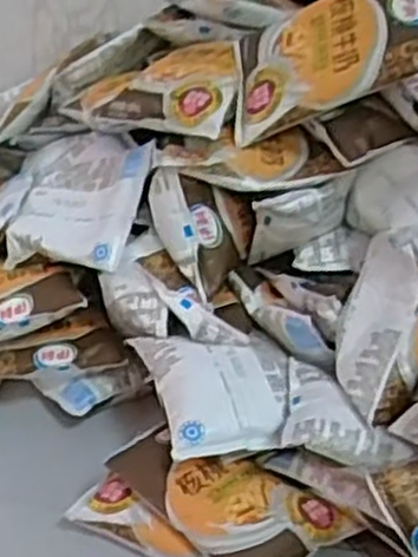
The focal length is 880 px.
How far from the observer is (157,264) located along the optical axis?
589mm

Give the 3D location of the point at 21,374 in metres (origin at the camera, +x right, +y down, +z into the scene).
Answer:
(-0.131, 0.067, 0.608)

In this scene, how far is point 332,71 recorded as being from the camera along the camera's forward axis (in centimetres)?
55.0

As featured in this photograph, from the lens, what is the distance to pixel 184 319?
0.574 m

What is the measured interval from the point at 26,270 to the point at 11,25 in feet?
0.879

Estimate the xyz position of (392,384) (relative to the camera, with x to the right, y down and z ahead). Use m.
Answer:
(0.100, 0.059, 0.497)

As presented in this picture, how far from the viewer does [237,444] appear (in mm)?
512

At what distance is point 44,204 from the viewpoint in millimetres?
659

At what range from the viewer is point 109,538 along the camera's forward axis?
0.509 metres

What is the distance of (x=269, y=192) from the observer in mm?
569

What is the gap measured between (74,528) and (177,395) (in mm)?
101

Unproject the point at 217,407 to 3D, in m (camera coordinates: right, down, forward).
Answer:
(0.005, 0.076, 0.520)

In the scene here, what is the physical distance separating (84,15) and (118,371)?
1.113ft

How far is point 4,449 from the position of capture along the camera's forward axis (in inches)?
23.10

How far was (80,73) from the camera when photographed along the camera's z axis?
0.690m
